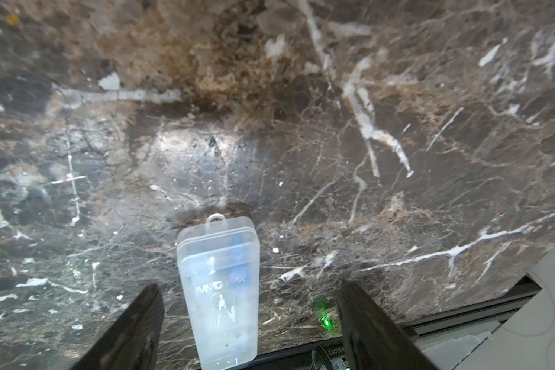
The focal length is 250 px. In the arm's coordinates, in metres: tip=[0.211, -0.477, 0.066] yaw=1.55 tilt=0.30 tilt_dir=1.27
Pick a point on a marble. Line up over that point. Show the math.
Marble: pixel (357, 89)
Spot straight below the gripper: (229, 225)
Gap right in the image ~ 0.064 m
Gap up in the image ~ 0.057 m
Image right, in the arm's axes = (cos(yaw), sin(yaw)) = (cos(1.55), sin(1.55)) = (0.021, 1.000)
Image up, in the arm's axes = (-sin(yaw), cos(yaw)) = (-1.000, 0.021)
Move = gap right * image right + gap up * image up = 0.064 * (0.021, 1.000) + 0.057 * (-1.000, 0.021) = (-0.056, 0.065) m
New position = tip + move = (0.211, -0.477) + (-0.056, 0.065) = (0.155, -0.412) m
Distance to move = sqrt((-0.056)**2 + 0.065**2) = 0.086 m
Already lined up (within 0.02 m)? 0.086 >= 0.02, so no
